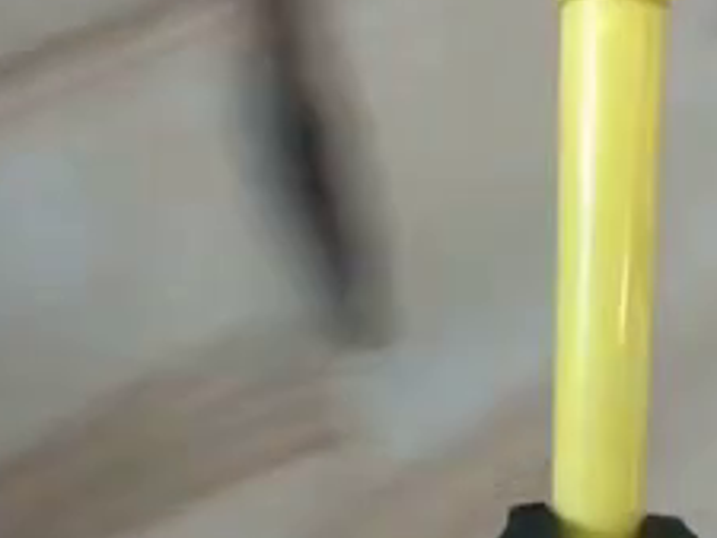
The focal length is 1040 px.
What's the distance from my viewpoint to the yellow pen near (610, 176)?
Approx. 0.09 m.

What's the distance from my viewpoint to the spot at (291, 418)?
Approx. 0.21 m.

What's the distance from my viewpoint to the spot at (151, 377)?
Approx. 0.19 m.

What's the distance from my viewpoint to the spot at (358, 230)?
Approx. 0.21 m.

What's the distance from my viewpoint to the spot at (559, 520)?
Approx. 0.10 m.

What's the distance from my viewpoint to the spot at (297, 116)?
Approx. 0.21 m.

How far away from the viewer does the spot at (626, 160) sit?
Approx. 0.09 m.

